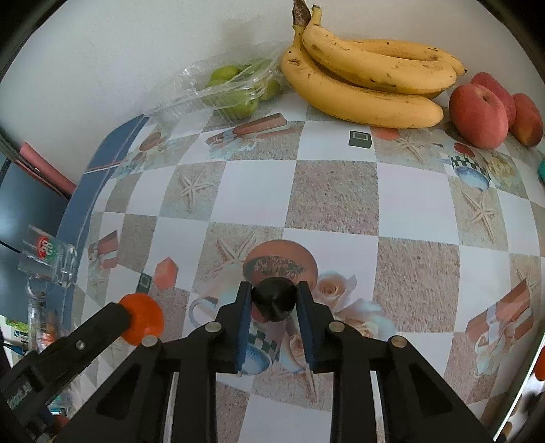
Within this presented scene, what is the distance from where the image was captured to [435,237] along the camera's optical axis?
11.4cm

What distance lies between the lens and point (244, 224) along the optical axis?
0.531ft

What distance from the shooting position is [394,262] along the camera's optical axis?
119mm

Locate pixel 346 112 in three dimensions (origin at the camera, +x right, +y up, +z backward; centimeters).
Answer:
(6.8, 11.2, -15.9)

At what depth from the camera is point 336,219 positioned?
0.142m

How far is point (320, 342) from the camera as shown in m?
0.072

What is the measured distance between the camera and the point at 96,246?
0.222 metres

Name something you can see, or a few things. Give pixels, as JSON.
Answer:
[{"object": "clear plastic bag", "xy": [231, 92]}]

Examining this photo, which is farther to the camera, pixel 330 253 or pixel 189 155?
pixel 189 155

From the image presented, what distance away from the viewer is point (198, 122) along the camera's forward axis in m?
0.251

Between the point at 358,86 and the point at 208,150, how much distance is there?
0.554 feet

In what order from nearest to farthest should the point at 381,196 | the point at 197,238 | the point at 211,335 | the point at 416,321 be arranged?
the point at 211,335, the point at 416,321, the point at 381,196, the point at 197,238

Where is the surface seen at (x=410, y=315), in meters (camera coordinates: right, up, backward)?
(0.089, -0.052, -0.105)

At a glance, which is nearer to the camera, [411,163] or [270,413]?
[270,413]

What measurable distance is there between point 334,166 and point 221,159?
0.109 metres

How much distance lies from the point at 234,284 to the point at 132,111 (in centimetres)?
50.1

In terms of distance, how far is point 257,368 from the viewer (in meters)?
0.121

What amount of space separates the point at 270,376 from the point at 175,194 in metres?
0.185
